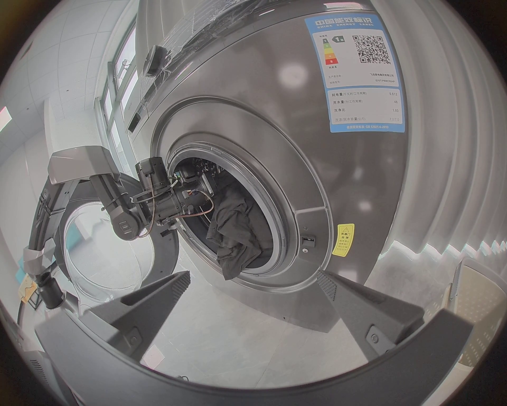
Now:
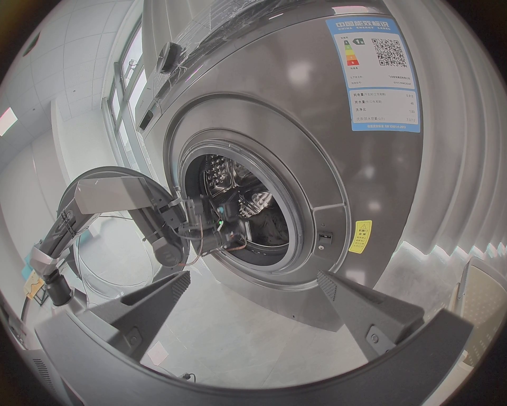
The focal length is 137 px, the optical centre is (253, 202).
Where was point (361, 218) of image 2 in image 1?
[345, 221]
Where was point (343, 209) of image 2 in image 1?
[325, 212]
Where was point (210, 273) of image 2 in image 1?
[201, 276]
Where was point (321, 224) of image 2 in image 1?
[303, 227]
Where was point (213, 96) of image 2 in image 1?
[195, 99]
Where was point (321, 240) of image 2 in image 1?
[305, 244]
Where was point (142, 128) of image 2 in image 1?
[131, 130]
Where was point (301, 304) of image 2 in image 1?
[290, 306]
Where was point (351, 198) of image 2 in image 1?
[332, 201]
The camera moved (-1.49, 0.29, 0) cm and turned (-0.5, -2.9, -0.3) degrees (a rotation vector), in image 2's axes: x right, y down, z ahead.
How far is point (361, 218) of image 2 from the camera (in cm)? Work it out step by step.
Same point in image 1: (345, 221)
Lens distortion: too large to triangulate
Estimated depth ≈ 12.9 cm
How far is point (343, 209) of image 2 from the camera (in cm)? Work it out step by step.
Same point in image 1: (325, 212)
Lens distortion: too large to triangulate
Estimated depth ≈ 14.0 cm
